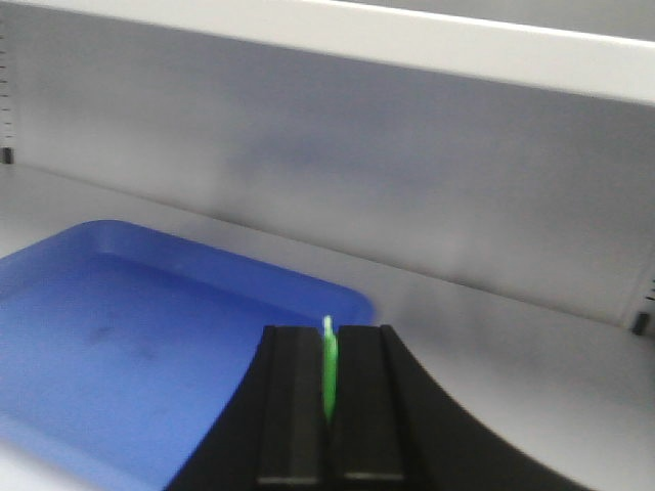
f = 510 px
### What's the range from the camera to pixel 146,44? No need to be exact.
about 0.63 metres

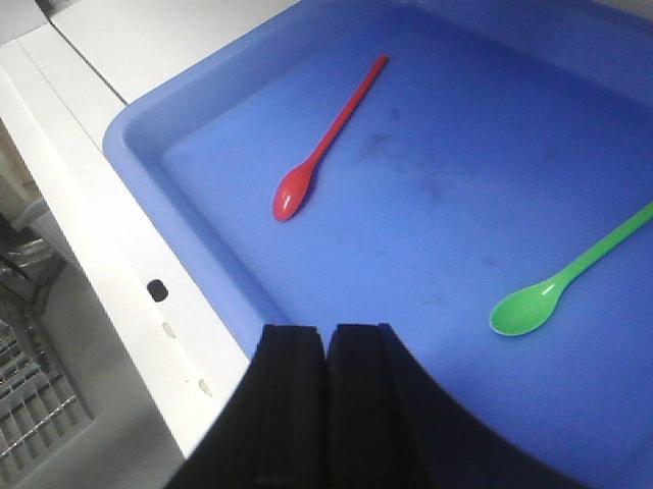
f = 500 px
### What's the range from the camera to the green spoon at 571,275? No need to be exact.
about 0.22 metres

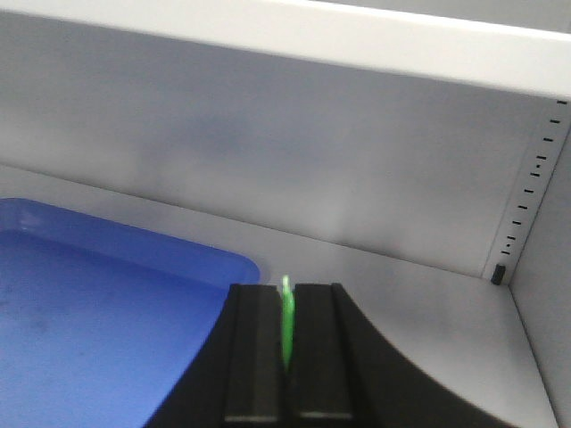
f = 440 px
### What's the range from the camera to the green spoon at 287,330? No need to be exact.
about 0.09 metres

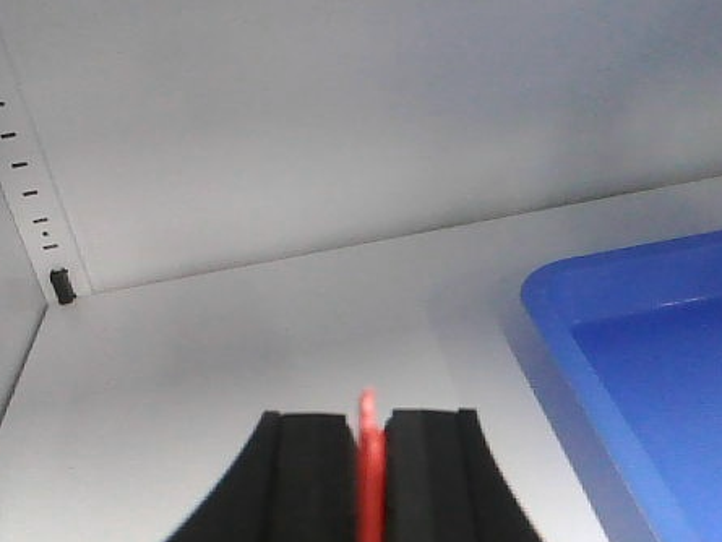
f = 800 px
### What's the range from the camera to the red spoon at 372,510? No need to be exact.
about 0.09 metres

